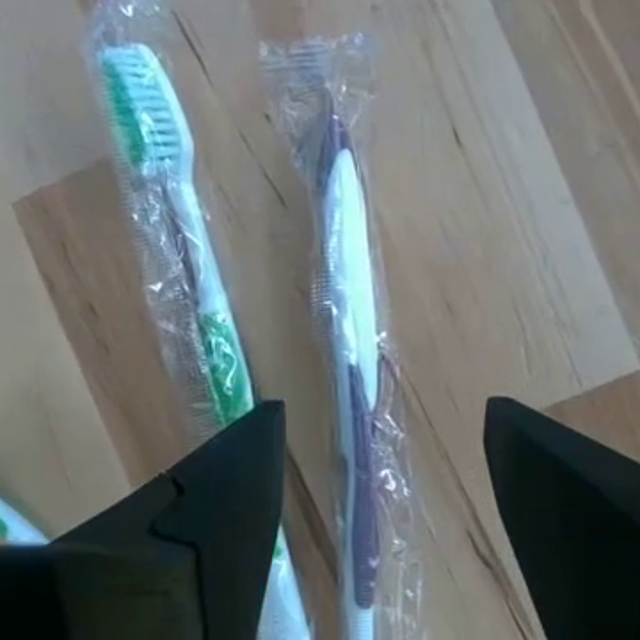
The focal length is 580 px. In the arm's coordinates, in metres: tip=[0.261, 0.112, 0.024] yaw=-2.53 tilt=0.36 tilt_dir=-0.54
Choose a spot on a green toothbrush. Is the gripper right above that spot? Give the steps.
Green toothbrush: at (144, 109)
Spot straight below the gripper: (403, 390)
Gap right in the picture ≈ -0.060 m
Gap up in the picture ≈ 0.066 m
Picture right, in the arm's axes = (cos(yaw), sin(yaw)) = (cos(-2.53), sin(-2.53)) = (-0.819, -0.574)
Picture up, in the arm's axes = (-sin(yaw), cos(yaw)) = (0.574, -0.819)
Move = gap right * picture right + gap up * picture up = -0.060 * (-0.819, -0.574) + 0.066 * (0.574, -0.819) = (0.087, -0.020) m
Target = tip + move = (0.261, 0.112) + (0.087, -0.020) = (0.348, 0.092) m
Distance to move = sqrt(0.087^2 + (-0.020)^2) = 0.089 m
Lined up (within 0.02 m)? 0.089 >= 0.02, so no
